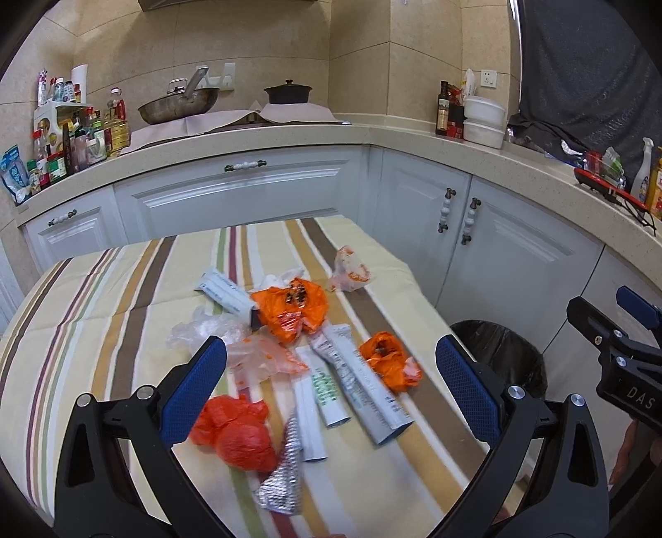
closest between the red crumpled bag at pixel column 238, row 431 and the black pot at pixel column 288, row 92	The red crumpled bag
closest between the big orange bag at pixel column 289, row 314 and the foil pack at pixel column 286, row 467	The foil pack
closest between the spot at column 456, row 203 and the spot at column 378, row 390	The spot at column 378, row 390
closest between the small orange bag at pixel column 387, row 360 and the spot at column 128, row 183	The small orange bag at pixel column 387, row 360
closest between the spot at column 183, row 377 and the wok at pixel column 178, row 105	The spot at column 183, row 377
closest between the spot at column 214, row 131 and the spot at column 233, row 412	The spot at column 233, row 412
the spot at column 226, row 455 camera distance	5 in
